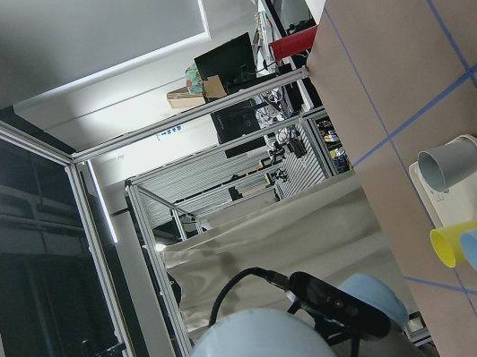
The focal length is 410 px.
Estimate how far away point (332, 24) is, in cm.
112.7
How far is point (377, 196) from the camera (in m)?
1.311
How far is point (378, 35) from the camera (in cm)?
90.0
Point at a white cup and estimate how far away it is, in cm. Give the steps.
Pixel: (446, 165)
Opposite edges: (442, 146), (459, 180)
Span in pixels = √((459 - 442)² + (180 - 146)²) = 38 px
Actual span ≈ 6.4 cm
Distance from the camera = focal length × actual span / span in pixels = 410 × 6.4 / 38 = 69.1 cm
